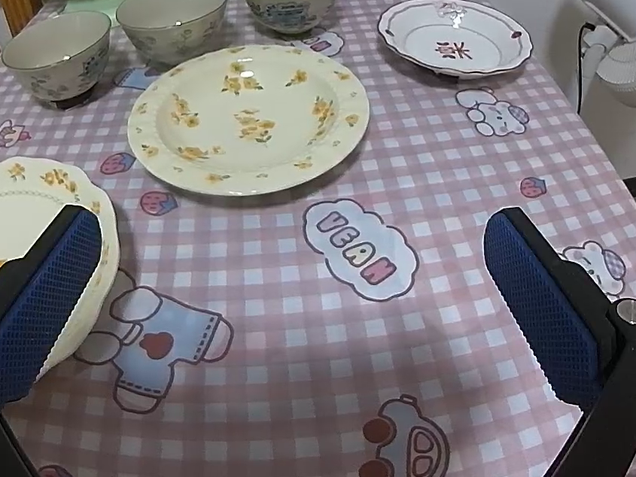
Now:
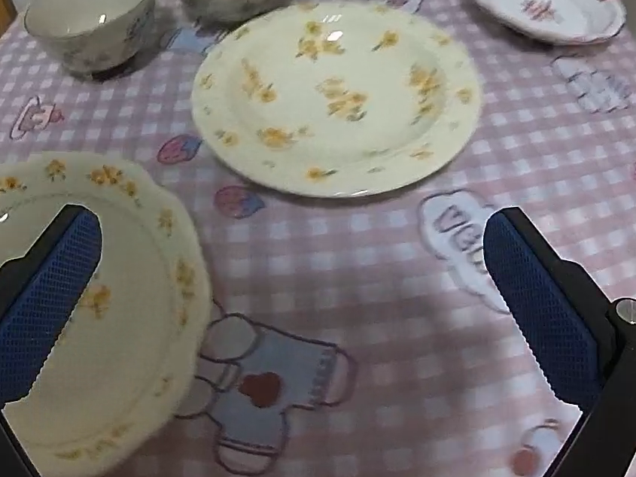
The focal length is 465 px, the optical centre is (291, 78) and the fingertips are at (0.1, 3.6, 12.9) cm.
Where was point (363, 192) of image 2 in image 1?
[248, 193]
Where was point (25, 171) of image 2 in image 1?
out of view
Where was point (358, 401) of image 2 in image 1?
[232, 360]
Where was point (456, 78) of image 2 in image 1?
[348, 106]
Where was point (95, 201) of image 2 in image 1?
[47, 197]
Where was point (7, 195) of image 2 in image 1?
out of view
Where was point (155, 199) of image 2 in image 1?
[89, 194]
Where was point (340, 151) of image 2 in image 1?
[242, 164]
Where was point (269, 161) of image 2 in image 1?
[178, 167]
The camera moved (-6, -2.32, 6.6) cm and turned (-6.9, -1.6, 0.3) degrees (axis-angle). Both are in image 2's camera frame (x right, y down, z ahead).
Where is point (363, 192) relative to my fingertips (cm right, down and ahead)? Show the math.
Same point in image 1: (248, 193)
Lens distortion: small
With the camera's turn undone = (248, 193) rotated by (6.9, 1.6, -0.3) degrees = (262, 135)
Parallax in x = 262 − 363 = -101 px
Pixels from centre = 262 − 291 = -29 px
Depth = (focal length × move right − pixels from centre × move ahead) ÷ parallax = (465 × (-6) − (-29) × 6.6) ÷ (-101) = (-2790 − (-191.4)) ÷ (-101) = -2598.6 ÷ (-101) = 25.7 cm
Right of the camera ≈ 4.1 cm
Down from the camera ≈ 6.5 cm
From the fingertips = (right, down, depth) − fingertips = (4.1, 6.5, 25.7) − (0.1, 3.6, 12.9) = (4.0, 2.9, 12.8) cm
Is that point where the fingertips would close? no
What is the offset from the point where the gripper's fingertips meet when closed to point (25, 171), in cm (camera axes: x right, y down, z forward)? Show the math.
Same point in image 1: out of view, so can't triangulate
Depth ≈ 27.4 cm
Right of the camera ≈ -18.0 cm
Down from the camera ≈ 6.3 cm
From the fingertips = (right, down, depth) − fingertips = (-18.0, 6.3, 27.4) − (0.1, 3.6, 12.9) = (-18.1, 2.7, 14.5) cm
Is that point where the fingertips would close? no
